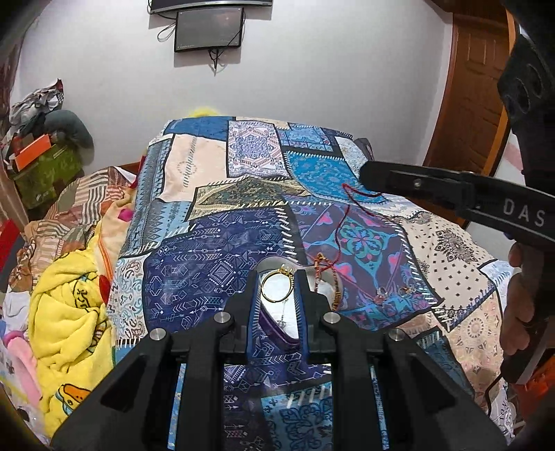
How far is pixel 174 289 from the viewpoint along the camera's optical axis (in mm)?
221

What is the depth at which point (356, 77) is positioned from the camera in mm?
1225

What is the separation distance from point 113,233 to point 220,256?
294 millimetres

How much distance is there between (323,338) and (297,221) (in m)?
0.245

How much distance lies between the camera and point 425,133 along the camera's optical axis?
1670mm

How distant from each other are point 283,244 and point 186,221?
0.503 feet

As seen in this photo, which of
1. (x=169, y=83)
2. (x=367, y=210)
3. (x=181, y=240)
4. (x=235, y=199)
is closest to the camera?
(x=181, y=240)

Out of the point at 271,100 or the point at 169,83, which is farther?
the point at 271,100

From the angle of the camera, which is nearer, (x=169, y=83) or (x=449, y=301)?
(x=449, y=301)

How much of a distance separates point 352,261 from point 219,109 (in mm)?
1311

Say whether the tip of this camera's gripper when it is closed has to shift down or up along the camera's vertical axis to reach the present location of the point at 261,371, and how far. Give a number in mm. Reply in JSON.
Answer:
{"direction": "down", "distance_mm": 101}

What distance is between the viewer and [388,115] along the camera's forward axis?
4.853 ft

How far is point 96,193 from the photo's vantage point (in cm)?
63.0

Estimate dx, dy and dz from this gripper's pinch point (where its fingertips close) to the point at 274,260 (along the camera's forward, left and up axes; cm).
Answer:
(10.5, 0.4, -0.5)

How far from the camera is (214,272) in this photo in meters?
0.236

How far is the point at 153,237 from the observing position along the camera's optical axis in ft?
0.969

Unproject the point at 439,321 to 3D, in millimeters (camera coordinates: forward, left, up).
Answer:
(217, -230, -140)

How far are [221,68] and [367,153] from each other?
3.928ft

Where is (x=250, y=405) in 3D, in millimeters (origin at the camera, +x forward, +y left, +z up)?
(136, 25, -159)

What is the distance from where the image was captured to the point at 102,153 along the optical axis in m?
1.087

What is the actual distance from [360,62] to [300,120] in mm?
674

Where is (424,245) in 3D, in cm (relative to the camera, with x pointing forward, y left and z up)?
(31.3, -25.8, -3.9)

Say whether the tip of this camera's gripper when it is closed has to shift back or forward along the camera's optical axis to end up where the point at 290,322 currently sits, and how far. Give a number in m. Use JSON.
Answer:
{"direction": "forward", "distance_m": 0.059}

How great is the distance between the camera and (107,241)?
329 mm

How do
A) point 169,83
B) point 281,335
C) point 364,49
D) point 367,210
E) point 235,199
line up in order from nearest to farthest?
point 281,335 < point 235,199 < point 367,210 < point 169,83 < point 364,49

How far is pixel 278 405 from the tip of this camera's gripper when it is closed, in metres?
0.123
